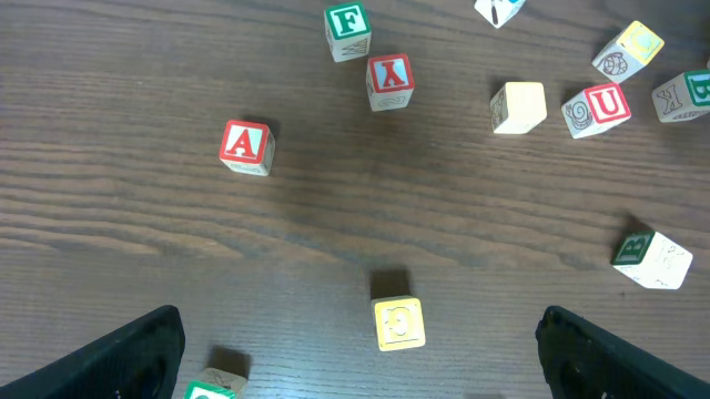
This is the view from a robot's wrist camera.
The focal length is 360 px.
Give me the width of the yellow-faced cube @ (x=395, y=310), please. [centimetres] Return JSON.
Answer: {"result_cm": 3.0}
